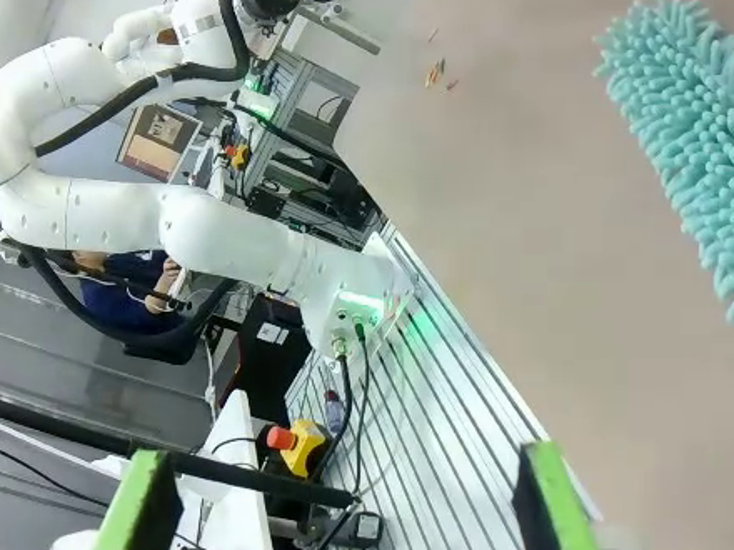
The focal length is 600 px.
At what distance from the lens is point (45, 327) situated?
4.31 m

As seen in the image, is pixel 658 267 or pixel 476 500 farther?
pixel 476 500

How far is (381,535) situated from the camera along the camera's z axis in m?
0.79

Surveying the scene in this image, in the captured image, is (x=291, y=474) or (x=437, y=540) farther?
(x=291, y=474)

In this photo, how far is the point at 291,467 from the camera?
3.231 feet

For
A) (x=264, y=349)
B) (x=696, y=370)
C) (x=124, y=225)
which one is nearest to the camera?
(x=696, y=370)

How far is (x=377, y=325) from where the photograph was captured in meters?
0.99

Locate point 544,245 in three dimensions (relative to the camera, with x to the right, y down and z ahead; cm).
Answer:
(15.7, -2.6, 51.9)

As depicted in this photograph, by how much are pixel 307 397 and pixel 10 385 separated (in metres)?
3.60

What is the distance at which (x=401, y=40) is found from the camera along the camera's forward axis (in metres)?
1.00

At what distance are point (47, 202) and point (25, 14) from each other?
5.24 meters

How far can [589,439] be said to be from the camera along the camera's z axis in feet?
1.32

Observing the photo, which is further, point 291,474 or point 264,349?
point 264,349

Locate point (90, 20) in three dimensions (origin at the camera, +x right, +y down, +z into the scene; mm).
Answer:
(-2900, -2742, 5577)

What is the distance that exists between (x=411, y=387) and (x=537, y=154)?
1.403 ft

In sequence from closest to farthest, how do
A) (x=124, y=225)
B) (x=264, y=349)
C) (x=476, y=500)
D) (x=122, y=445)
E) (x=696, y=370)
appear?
(x=696, y=370)
(x=122, y=445)
(x=476, y=500)
(x=124, y=225)
(x=264, y=349)

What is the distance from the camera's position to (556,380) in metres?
0.45

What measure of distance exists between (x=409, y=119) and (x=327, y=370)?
0.50m

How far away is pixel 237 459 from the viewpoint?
1.04 metres

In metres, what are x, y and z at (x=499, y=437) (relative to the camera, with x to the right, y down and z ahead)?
(0.156, 0.188, 0.677)

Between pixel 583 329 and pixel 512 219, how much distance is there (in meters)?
0.16

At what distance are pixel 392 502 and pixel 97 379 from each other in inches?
160.54

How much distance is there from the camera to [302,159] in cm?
271.6
